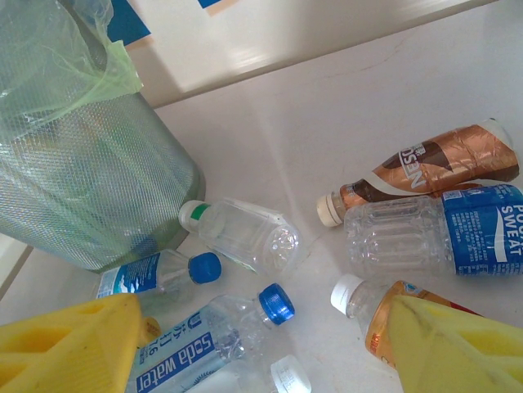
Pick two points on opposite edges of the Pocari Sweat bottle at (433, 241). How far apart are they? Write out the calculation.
Physical span ≈ 5.4 cm
Edges: (433, 199), (434, 273)
Span in pixels = √((434 − 433)² + (273 − 199)²) = 74 px
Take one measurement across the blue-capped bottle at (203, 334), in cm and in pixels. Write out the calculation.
Physical span ≈ 5.0 cm
Edges: (195, 313), (217, 370)
Span in pixels = √((217 − 195)² + (370 − 313)²) = 61 px
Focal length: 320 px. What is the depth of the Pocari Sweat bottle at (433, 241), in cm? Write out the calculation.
Depth = focal length × physical span / span in pixels = 320 × 5.4 / 74 = 23.4 cm
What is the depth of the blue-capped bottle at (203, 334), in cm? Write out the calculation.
Depth = focal length × physical span / span in pixels = 320 × 5.0 / 61 = 26.2 cm
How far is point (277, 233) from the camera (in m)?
0.302
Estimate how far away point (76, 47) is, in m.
0.274
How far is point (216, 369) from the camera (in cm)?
25.1
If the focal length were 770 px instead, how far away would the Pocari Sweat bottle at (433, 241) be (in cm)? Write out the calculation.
Depth = focal length × physical span / span in pixels = 770 × 5.4 / 74 = 56.2 cm
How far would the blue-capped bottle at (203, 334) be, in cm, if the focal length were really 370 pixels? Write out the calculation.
Depth = focal length × physical span / span in pixels = 370 × 5.0 / 61 = 30.3 cm
